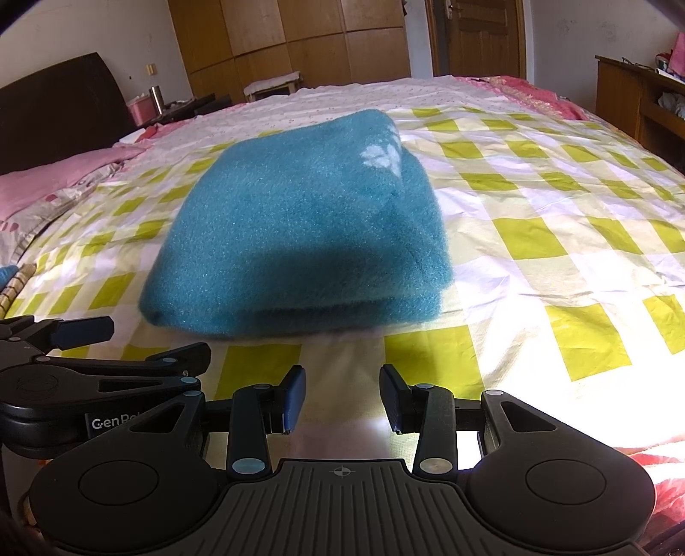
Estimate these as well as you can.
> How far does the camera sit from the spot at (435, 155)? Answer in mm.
390 millimeters.
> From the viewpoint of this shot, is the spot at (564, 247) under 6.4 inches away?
No.
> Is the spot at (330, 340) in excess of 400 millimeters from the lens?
No.
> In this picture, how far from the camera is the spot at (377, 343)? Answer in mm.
204 millimeters.
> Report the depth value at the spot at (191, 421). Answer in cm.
6.8 centimeters.
